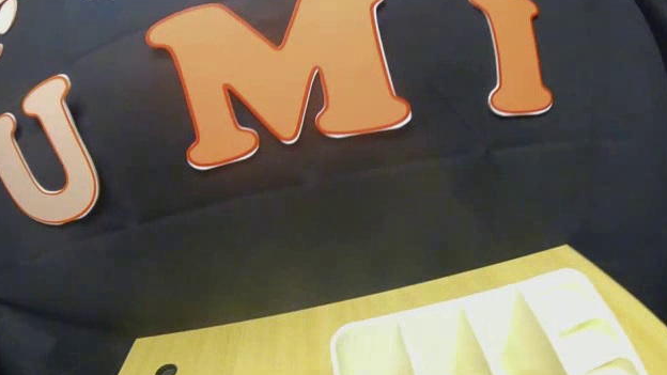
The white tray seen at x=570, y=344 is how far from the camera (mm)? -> 283 mm.
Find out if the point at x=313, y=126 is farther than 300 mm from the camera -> Yes.
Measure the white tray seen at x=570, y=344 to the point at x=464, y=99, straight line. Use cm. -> 44.2 cm.
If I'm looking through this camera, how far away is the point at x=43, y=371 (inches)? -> 19.0 in.
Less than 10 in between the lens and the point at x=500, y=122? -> No.
